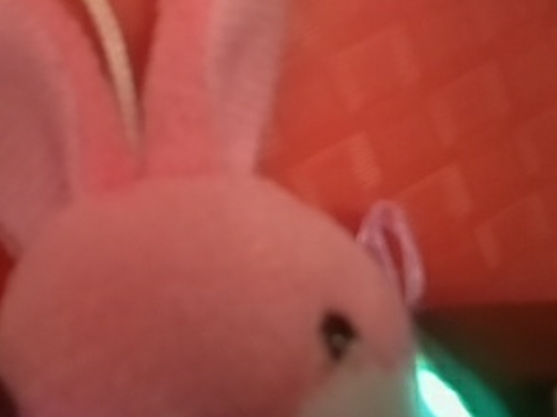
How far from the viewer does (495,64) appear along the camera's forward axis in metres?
0.076

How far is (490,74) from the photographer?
0.076 meters

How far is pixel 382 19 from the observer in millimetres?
71

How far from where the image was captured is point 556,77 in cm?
7.8
